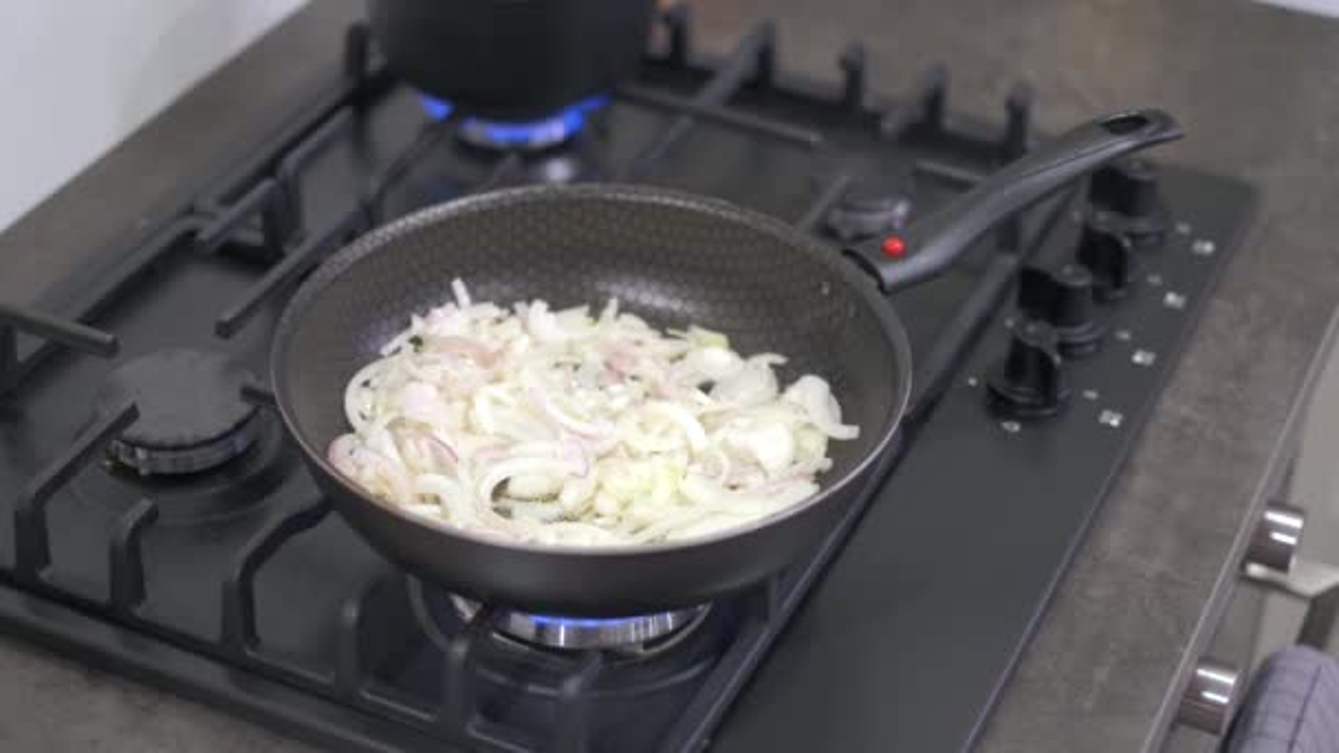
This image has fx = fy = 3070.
The pan rim near x=595, y=192: how long? Answer in meters. A rough figure will do.
0.3 metres

Any idea how far the black pan handle near x=1009, y=194 is from the chopped onion in pan near x=580, y=426? Answer in meters. A rough figure will do.
0.2 metres

Let me know the depth of the chopped onion in pan near x=580, y=426. Answer in meters. A rough figure will do.
1.3 metres

How big is the chopped onion in pan near x=580, y=426 along its longest side? Answer in meters. A rough figure will do.
0.2 metres

Depth to the frying pan near x=661, y=289, please. Answer in meters. A rough figure will do.
1.4 metres

